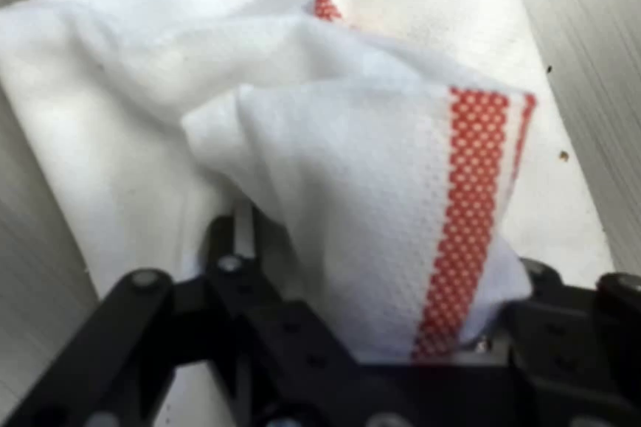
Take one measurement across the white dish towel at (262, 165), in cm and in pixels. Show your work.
True span ≈ 14.8 cm
Opposite edges: (71, 231), (543, 69)
Span in pixels = sqrt((543 - 71)^2 + (231 - 69)^2) = 499 px
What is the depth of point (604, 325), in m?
0.115
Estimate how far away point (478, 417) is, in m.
0.085
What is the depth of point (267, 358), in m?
0.091
